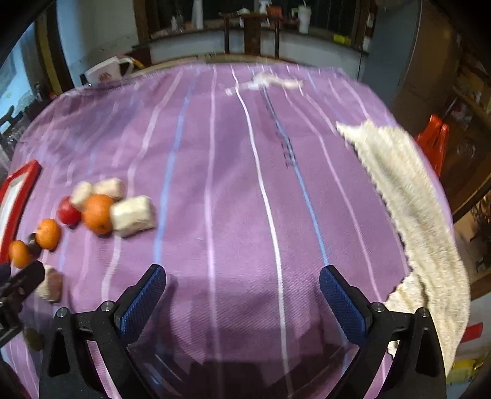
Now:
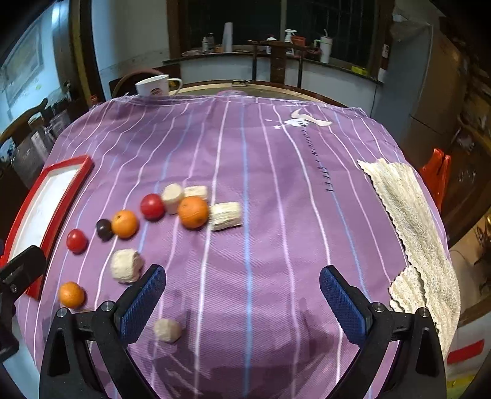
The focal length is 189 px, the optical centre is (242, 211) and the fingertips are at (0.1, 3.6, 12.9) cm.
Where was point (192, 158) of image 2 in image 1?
[119, 144]
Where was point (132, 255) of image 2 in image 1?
[47, 272]
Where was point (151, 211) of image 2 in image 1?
[66, 217]
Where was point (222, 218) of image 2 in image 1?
[123, 222]
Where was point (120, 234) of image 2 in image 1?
[45, 247]
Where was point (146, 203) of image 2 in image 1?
[61, 209]
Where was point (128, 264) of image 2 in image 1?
[45, 283]
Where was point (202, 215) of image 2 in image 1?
[101, 220]
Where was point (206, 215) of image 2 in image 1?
[107, 219]
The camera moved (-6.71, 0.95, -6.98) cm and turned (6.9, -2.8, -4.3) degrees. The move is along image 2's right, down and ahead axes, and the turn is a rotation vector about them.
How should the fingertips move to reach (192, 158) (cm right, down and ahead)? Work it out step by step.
Same point in image 1: (119, 144)
Lens distortion: too large to triangulate
Estimated depth: about 29.1 cm
Right of the camera: about -8.1 cm
Down from the camera: about -8.6 cm
Offset = (right, down, depth) - fingertips = (-8.1, -8.6, 29.1) - (0.1, 3.6, 12.9) = (-8.2, -12.2, 16.2) cm
Would the fingertips close on that exact spot? no
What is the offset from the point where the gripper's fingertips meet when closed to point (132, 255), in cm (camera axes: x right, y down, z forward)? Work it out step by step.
Same point in image 1: (47, 272)
Lens distortion: too large to triangulate
Estimated depth: about 16.2 cm
Right of the camera: about -11.0 cm
Down from the camera: about 4.3 cm
Offset = (right, down, depth) - fingertips = (-11.0, 4.3, 16.2) - (0.1, 3.6, 12.9) = (-11.1, 0.7, 3.3) cm
Would the fingertips close on that exact spot? no
